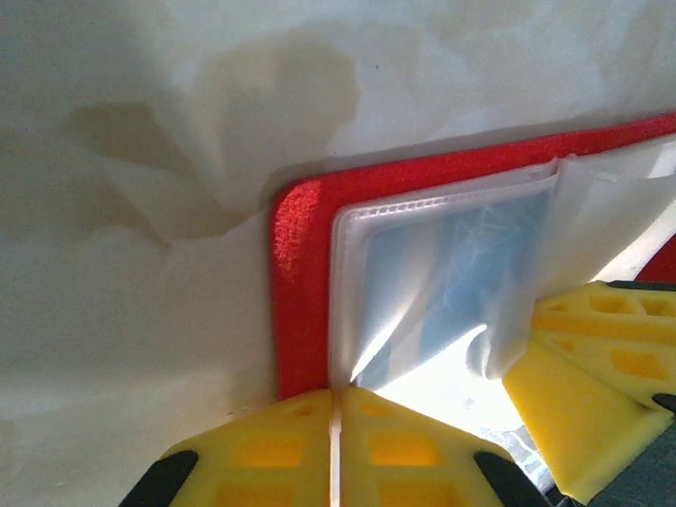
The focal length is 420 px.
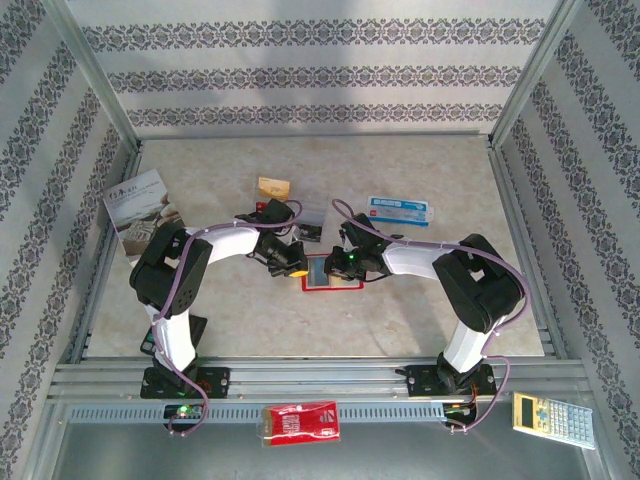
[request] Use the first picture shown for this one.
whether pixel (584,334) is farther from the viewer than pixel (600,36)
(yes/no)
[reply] yes
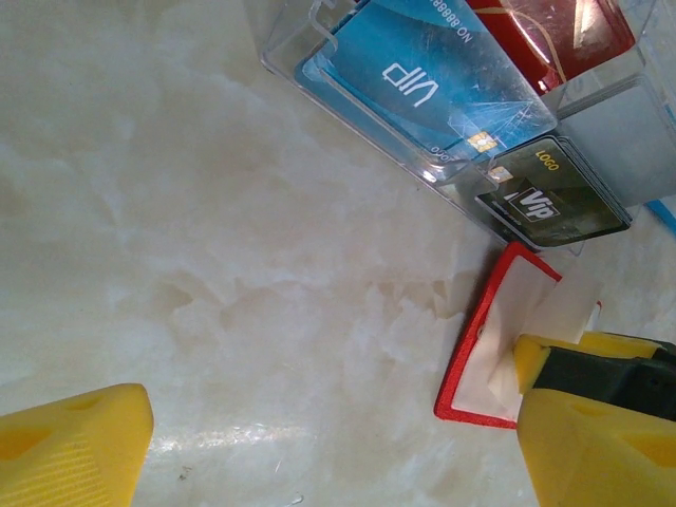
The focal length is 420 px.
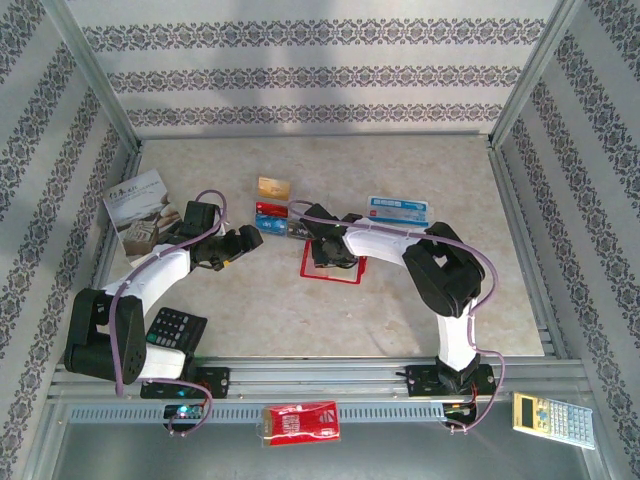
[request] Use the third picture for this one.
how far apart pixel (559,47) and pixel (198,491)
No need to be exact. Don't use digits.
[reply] twenty-one centimetres
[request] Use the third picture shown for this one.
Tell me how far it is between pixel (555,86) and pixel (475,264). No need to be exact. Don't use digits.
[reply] ten centimetres
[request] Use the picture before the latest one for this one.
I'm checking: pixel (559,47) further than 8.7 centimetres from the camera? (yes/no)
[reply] yes
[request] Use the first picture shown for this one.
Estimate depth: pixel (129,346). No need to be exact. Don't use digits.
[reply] six centimetres
